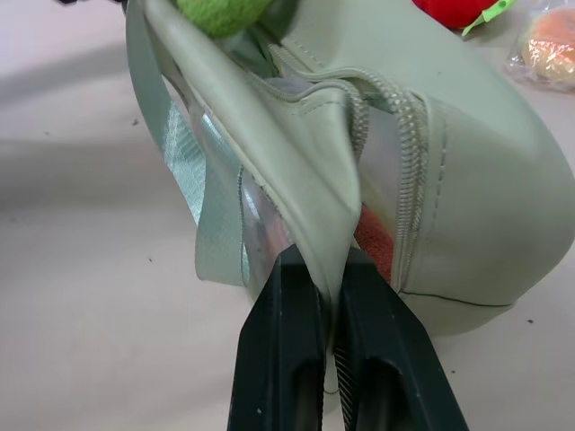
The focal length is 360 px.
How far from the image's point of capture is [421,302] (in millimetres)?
101

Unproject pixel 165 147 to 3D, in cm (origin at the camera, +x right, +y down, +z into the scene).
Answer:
(-6.0, -3.5, 18.3)

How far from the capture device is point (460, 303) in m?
0.103

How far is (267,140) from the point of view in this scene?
3.13 inches

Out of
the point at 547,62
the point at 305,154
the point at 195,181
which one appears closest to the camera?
the point at 305,154

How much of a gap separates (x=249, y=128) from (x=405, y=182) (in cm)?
3.7

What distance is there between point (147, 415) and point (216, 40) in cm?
17.4

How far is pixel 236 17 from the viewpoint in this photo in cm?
10.3

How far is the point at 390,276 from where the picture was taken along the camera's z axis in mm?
95

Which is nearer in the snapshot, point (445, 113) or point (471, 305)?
point (445, 113)

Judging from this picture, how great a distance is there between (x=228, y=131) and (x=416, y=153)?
1.70 inches

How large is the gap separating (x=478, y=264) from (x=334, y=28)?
0.080 metres

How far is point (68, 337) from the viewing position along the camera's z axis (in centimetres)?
20.2

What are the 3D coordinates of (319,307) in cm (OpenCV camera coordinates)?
(0.7, 1.7, 6.5)

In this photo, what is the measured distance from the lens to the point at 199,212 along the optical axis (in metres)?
0.181

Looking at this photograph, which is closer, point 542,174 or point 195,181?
point 542,174

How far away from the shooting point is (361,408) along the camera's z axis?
0.064 m

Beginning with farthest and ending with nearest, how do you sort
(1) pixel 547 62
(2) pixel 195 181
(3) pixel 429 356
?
(1) pixel 547 62 > (2) pixel 195 181 > (3) pixel 429 356

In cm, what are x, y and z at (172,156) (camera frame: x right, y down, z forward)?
(-5.6, -3.0, 18.2)

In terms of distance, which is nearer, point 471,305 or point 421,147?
point 421,147

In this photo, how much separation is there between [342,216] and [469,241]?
0.111 feet

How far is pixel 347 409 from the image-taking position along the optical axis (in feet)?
0.223
